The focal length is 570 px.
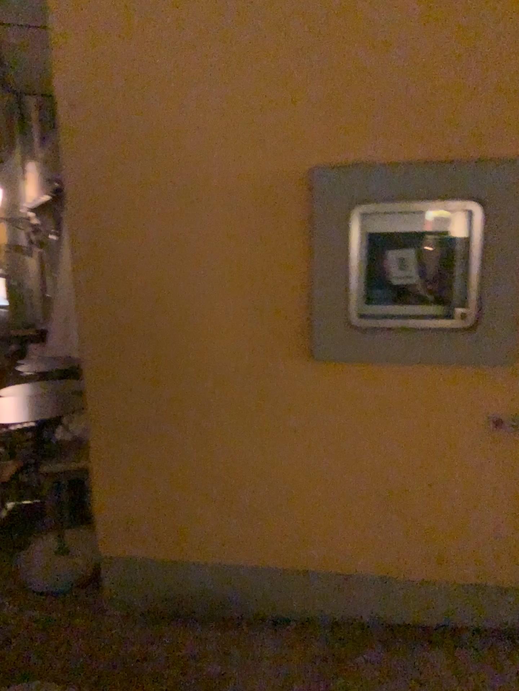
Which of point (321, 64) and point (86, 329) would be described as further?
point (86, 329)

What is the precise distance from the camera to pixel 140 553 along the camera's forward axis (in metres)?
2.47

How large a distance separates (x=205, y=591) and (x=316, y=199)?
1.69m

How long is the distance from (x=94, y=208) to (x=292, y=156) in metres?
0.78

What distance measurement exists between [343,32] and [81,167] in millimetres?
1071

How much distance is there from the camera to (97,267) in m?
2.26

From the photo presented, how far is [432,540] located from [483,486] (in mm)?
301

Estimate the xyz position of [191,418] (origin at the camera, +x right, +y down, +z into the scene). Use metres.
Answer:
(-0.27, 0.33, 2.32)

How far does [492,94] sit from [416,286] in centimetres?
69

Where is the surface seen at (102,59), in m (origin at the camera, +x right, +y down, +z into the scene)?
(-0.57, -1.02, 2.09)

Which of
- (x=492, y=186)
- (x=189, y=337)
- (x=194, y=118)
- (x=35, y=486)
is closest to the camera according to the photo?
(x=492, y=186)

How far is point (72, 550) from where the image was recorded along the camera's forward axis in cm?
299

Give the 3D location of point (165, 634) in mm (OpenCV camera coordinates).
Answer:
(-382, 1212, 2336)

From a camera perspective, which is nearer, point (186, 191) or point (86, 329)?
point (186, 191)

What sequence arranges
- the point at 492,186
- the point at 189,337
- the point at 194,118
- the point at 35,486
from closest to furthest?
the point at 492,186 < the point at 194,118 < the point at 189,337 < the point at 35,486

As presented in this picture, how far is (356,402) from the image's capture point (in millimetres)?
2211

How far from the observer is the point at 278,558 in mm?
2393

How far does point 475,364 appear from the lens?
2092 millimetres

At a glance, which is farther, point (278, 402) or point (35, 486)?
point (35, 486)

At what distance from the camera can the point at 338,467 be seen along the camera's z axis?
228 centimetres

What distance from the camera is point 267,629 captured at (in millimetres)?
2316

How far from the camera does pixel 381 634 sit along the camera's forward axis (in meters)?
2.25

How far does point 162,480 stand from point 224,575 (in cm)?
49
